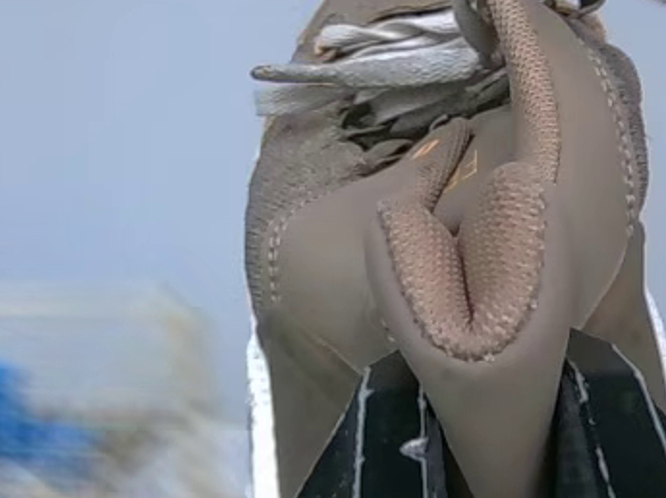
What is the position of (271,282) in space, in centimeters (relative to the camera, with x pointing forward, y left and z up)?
(11.3, 0.9, -0.5)

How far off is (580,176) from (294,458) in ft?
0.202

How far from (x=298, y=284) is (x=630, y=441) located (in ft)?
0.181

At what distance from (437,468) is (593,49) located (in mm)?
66

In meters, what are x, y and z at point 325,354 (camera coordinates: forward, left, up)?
(0.105, 0.001, -0.015)

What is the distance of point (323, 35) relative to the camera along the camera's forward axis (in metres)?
0.143

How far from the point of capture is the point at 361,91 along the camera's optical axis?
5.23 inches

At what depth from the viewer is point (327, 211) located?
0.372ft

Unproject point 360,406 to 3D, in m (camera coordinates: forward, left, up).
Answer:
(0.071, -0.003, -0.015)

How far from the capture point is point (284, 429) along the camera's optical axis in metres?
0.119

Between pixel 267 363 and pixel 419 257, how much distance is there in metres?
0.051

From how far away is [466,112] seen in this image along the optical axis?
0.387ft

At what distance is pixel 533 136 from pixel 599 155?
0.035 feet

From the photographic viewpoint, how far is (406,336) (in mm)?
71

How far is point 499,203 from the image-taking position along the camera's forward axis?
7.6 cm

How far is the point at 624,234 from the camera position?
9.8cm

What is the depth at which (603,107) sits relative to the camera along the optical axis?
0.097m

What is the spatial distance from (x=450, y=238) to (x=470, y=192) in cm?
2.1
